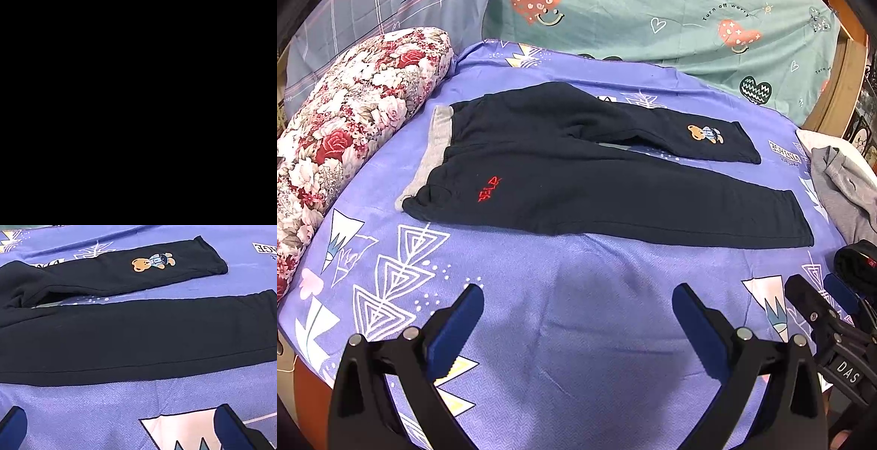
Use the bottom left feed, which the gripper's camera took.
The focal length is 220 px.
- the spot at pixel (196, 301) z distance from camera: 335 mm
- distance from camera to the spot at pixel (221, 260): 396 mm
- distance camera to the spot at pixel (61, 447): 191 mm
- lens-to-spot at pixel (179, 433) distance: 196 mm
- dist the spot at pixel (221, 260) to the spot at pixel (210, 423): 317 mm
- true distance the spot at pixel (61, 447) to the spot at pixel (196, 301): 272 mm
